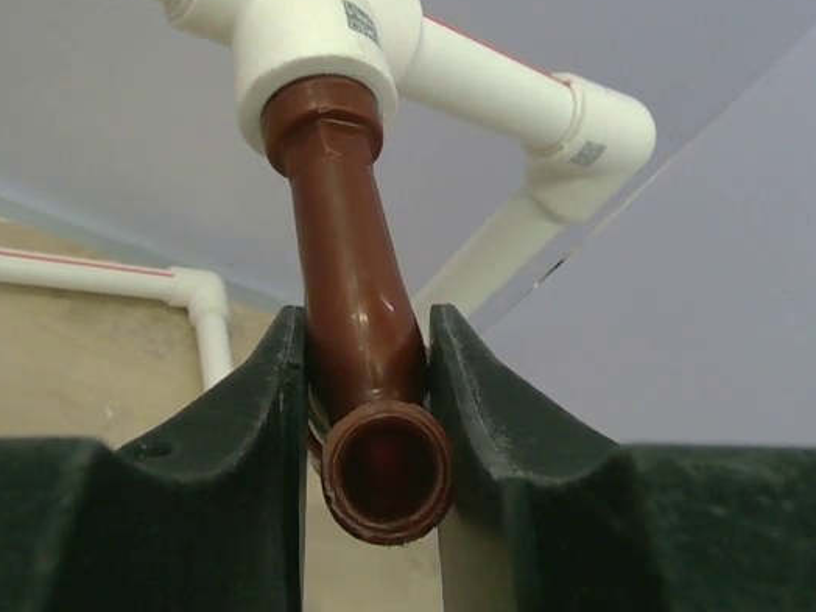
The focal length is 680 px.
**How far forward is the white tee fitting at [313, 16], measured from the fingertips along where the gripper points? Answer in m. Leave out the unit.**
0.056

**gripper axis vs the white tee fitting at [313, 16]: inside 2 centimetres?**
No

